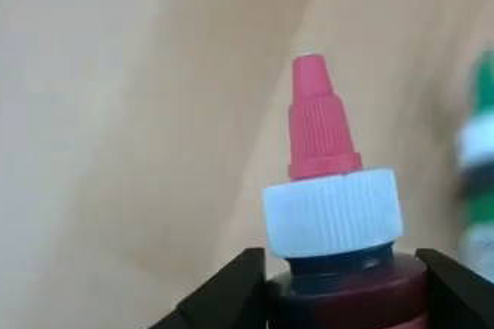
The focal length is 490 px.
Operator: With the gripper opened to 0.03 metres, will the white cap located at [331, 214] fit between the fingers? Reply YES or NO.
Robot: YES.
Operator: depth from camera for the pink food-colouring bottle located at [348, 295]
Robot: Around 8 centimetres.
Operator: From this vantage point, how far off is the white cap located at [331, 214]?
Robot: Around 8 centimetres.
